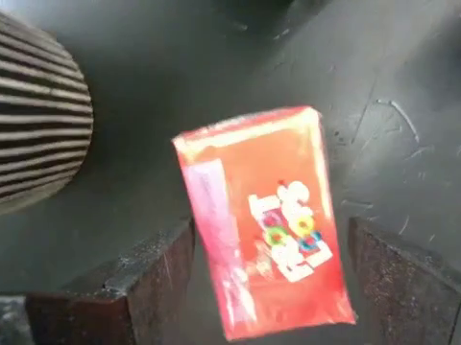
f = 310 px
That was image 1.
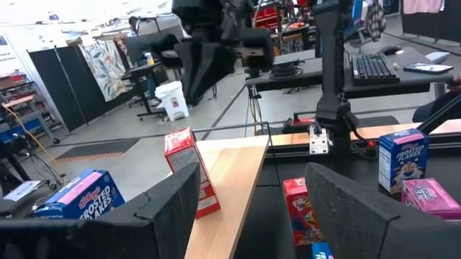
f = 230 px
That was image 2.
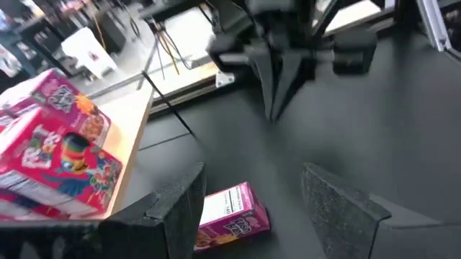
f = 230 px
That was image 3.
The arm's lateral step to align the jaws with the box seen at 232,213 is 1 cm left.
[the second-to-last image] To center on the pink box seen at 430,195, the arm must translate right.
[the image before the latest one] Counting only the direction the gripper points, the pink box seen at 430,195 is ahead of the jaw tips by 17 cm.
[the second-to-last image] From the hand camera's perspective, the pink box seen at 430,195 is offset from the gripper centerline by 13 cm down.
